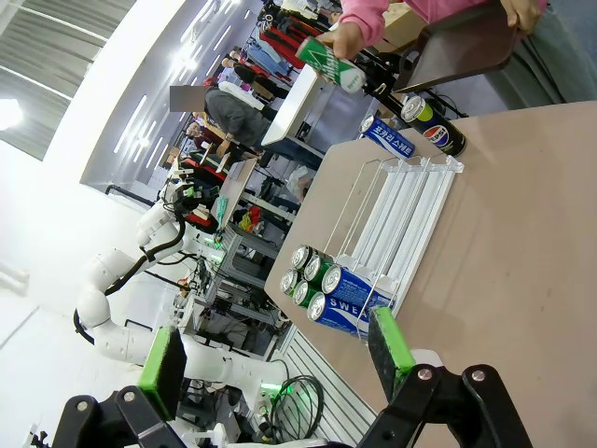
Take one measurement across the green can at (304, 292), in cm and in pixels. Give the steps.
Actual span: about 4.5 cm
Opposite edges: (295, 304), (310, 286)
Apparent span = sqrt((310 - 295)^2 + (304 - 286)^2) = 23 px
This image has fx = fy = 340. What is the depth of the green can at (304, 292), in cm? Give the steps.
Distance = focal length * actual span / apparent span = 340 * 4.5 / 23 = 66.5 cm
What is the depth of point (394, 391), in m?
0.104
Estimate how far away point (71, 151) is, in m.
3.745
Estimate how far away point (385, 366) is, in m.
0.115
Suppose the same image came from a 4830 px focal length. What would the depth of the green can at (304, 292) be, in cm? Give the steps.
Distance = focal length * actual span / apparent span = 4830 * 4.5 / 23 = 945.0 cm
